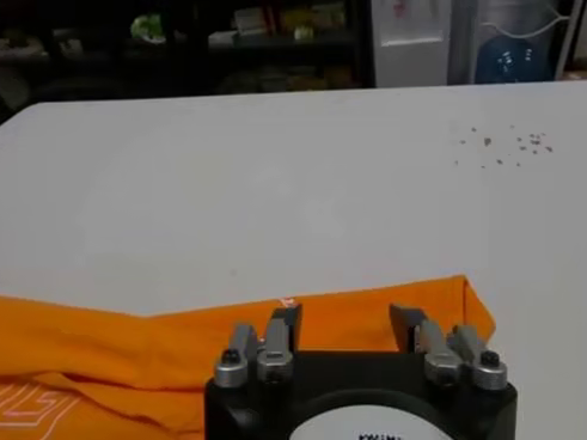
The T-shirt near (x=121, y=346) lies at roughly 36 cm from the camera.
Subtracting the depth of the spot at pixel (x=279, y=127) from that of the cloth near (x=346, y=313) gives -25 cm.
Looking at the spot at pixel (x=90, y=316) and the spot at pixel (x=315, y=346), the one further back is the spot at pixel (x=90, y=316).
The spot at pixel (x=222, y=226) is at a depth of 46 cm.
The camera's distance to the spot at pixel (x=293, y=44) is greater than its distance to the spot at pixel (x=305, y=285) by 133 cm.
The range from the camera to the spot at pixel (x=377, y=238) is 39 cm.
